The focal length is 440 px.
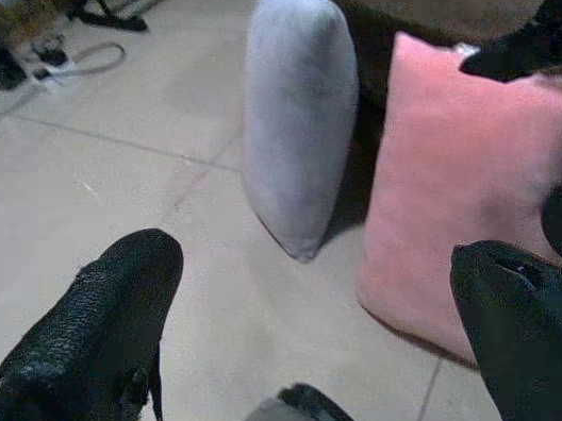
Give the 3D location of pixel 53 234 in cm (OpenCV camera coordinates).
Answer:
(-47.9, 5.1, 91.4)

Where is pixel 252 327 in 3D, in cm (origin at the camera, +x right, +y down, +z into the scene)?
(-4.4, 18.7, 68.2)

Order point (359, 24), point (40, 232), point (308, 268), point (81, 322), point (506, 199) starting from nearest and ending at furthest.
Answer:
1. point (81, 322)
2. point (506, 199)
3. point (359, 24)
4. point (308, 268)
5. point (40, 232)

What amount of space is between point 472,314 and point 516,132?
34.7cm

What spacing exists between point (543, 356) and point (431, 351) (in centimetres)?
58.7

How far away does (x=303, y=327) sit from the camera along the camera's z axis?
66.4 centimetres

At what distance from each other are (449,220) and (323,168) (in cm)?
22.3

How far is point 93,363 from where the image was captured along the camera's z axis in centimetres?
6.4

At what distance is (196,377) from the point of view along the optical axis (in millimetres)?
649

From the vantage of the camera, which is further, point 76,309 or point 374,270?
point 374,270

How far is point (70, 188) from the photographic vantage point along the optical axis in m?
1.004

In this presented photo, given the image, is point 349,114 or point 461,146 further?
point 349,114

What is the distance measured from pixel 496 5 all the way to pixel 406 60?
0.318ft

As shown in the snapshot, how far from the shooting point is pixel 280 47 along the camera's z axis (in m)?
0.550

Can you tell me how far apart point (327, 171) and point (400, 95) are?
0.180 metres

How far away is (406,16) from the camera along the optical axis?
1.660 ft

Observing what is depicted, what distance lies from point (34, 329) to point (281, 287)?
0.660 m

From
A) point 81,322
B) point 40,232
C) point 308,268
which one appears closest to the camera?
point 81,322

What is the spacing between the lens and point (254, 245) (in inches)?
31.03

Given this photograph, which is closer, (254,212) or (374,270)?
(374,270)

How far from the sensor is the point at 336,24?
507mm

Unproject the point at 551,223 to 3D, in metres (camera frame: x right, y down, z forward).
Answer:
(0.246, 0.012, 0.391)

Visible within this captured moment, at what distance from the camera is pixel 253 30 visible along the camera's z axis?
0.616 m
